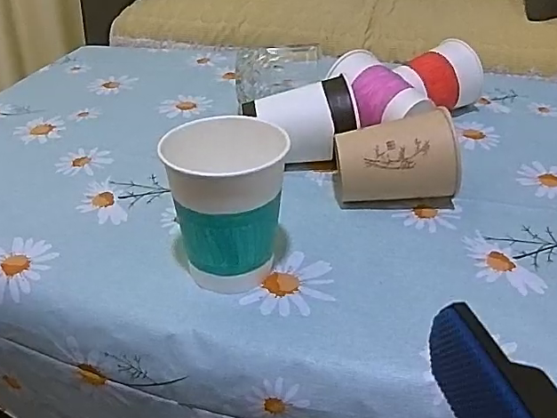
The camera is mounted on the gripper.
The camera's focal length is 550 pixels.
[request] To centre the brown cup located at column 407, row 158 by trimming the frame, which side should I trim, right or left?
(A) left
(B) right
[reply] A
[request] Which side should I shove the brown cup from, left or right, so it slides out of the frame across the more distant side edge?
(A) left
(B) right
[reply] B
